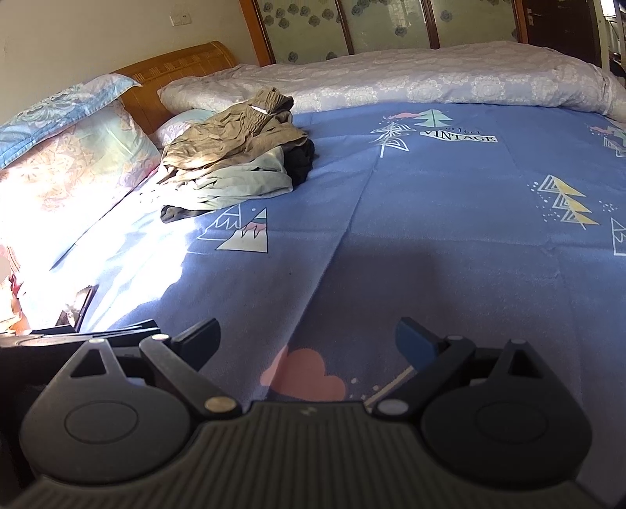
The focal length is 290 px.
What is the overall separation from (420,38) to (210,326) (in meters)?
2.369

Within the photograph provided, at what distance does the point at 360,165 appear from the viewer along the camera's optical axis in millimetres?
492

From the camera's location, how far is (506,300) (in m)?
0.219

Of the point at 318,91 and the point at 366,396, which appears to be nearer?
the point at 366,396

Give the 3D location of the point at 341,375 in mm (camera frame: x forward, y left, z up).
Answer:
(214, -28, -97)

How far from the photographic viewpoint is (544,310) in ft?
0.644

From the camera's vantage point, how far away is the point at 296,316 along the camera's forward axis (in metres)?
0.275

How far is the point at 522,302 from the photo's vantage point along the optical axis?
0.212 m

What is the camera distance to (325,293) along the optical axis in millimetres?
289

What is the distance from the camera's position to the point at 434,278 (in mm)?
267

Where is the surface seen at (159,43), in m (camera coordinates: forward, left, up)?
(1.215, 0.853, 1.210)

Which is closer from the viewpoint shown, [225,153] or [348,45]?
[225,153]

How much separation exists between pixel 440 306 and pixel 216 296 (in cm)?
24.2

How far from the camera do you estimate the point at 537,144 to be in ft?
1.396

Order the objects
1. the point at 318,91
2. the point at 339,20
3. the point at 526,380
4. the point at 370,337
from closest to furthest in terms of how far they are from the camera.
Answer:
1. the point at 526,380
2. the point at 370,337
3. the point at 318,91
4. the point at 339,20

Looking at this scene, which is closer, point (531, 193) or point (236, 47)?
point (531, 193)

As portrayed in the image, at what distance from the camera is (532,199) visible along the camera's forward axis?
313mm

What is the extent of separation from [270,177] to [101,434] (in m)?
0.436

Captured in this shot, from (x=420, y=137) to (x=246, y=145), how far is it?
0.346 metres

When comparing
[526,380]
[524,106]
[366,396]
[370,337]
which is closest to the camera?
[526,380]

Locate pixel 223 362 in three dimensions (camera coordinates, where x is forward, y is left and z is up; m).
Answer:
(0.250, 0.076, -0.103)

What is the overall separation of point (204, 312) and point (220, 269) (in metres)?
0.072

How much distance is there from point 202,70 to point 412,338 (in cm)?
185.5
